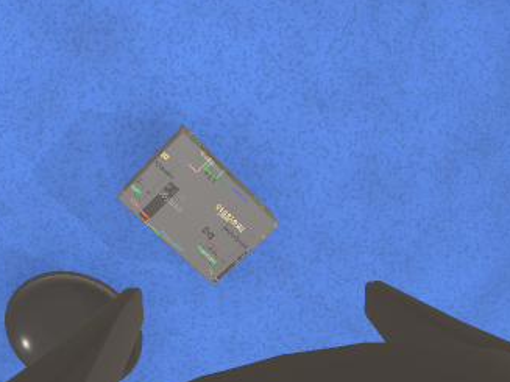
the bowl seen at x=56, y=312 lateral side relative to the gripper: left
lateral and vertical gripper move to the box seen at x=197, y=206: left by 2.5 centimetres, up by 2.2 centimetres
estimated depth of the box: 27.5 centimetres
